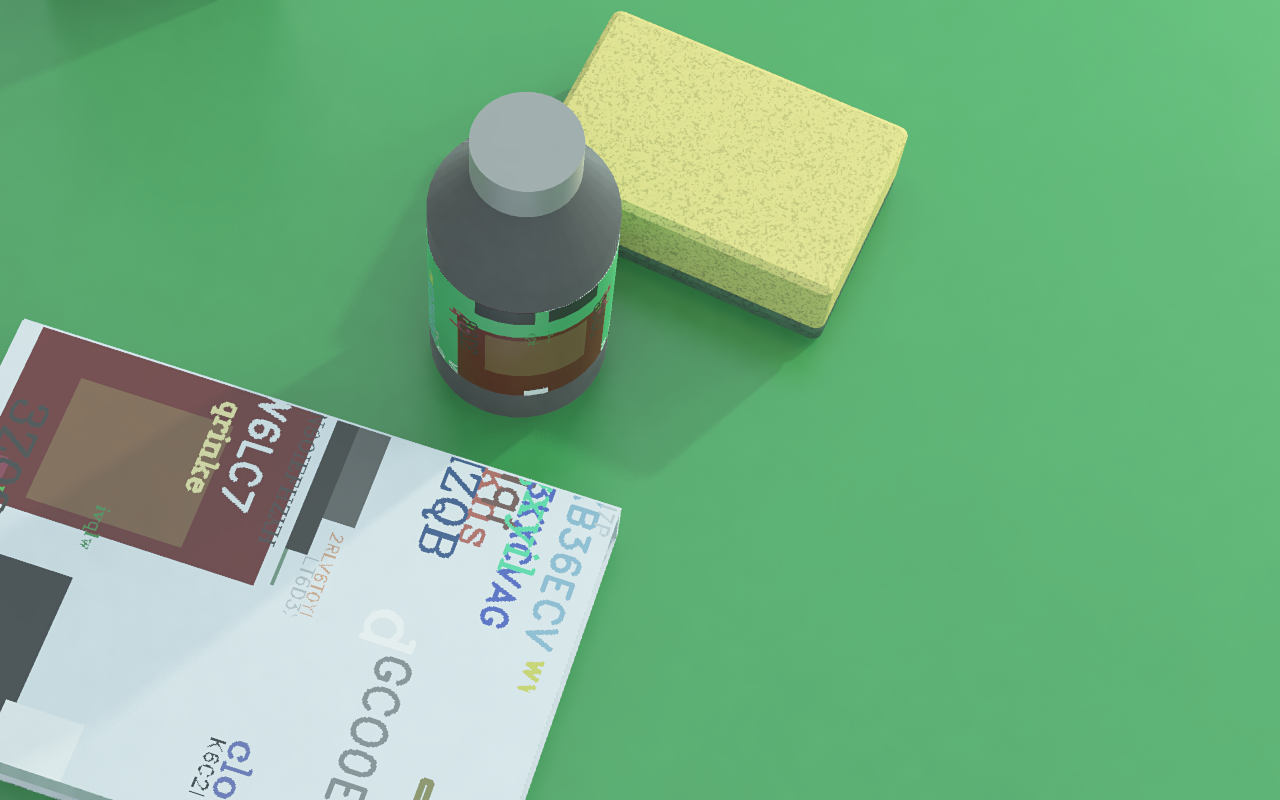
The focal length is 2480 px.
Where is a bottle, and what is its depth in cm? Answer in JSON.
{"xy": [521, 258], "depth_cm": 65.1}
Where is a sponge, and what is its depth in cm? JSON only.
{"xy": [733, 172], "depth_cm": 73.1}
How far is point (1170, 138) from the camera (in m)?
0.78
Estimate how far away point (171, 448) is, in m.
0.69
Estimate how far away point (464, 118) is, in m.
0.77
